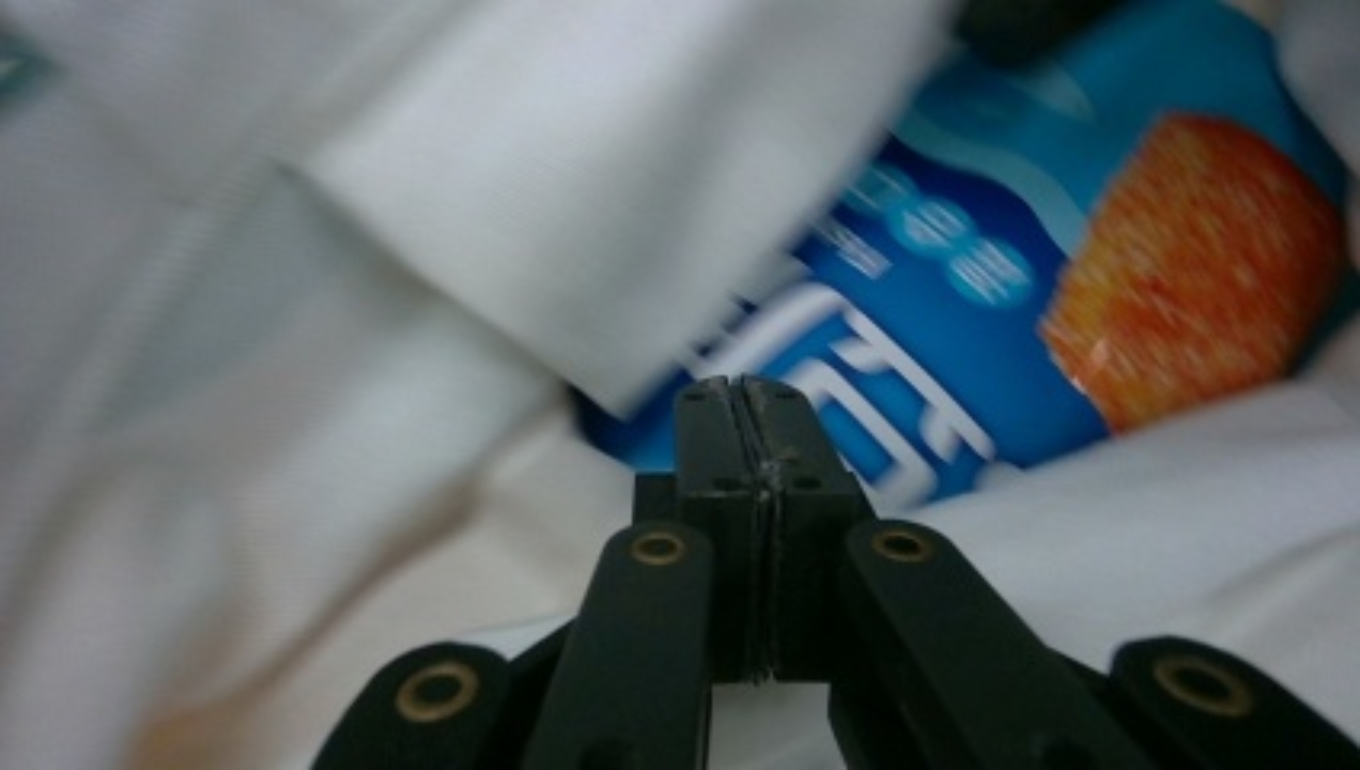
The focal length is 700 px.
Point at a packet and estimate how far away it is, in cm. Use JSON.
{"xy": [1063, 274], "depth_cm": 14.2}
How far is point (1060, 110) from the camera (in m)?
0.154
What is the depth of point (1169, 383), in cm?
14.0
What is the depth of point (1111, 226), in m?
0.145
